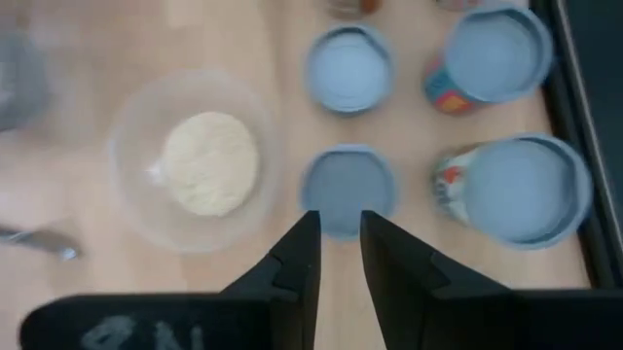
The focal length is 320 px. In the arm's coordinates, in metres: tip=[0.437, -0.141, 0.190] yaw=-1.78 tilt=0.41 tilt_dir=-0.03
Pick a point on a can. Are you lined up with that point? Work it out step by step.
Can: at (347, 190)
Spot straight below the gripper: (340, 210)
Gap right in the image: about 0.005 m
Gap up in the image: about 0.013 m
Image right, in the arm's axes = (cos(yaw), sin(yaw)) = (cos(-1.78), sin(-1.78)) = (-0.208, -0.978)
Image up, in the arm's axes = (-sin(yaw), cos(yaw)) = (0.978, -0.208)
Move = gap right * image right + gap up * image up = 0.005 * (-0.208, -0.978) + 0.013 * (0.978, -0.208) = (0.012, -0.008) m
Goal = tip + move = (0.437, -0.141) + (0.012, -0.008) = (0.449, -0.149) m
Length of the move = sqrt(0.012^2 + (-0.008)^2) = 0.014 m
Lined up (within 0.02 m)? 0.014 < 0.02, so yes
